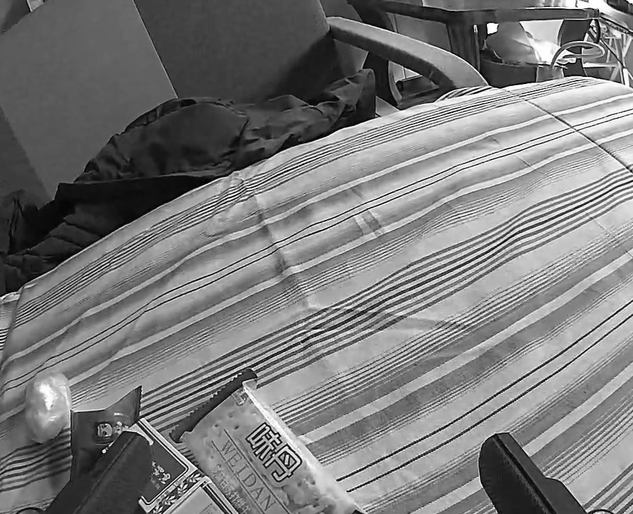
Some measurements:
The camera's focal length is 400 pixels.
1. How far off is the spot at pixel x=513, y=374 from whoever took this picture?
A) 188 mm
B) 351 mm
A) 188 mm
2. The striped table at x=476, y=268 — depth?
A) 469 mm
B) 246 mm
B) 246 mm
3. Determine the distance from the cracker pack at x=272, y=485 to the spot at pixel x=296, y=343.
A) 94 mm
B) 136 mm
A) 94 mm
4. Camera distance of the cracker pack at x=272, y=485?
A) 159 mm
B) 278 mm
A) 159 mm
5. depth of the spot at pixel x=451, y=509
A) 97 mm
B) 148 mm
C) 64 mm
B) 148 mm
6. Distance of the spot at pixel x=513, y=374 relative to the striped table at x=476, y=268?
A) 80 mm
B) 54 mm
A) 80 mm
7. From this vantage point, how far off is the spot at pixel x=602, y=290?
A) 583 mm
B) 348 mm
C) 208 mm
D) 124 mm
C) 208 mm
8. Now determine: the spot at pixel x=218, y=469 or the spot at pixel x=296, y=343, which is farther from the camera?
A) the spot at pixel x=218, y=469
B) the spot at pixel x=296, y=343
B) the spot at pixel x=296, y=343
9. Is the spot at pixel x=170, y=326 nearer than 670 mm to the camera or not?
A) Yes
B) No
A) Yes
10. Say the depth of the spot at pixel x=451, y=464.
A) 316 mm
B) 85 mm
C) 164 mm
C) 164 mm
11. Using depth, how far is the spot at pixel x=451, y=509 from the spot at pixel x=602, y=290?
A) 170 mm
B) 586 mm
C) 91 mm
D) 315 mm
A) 170 mm
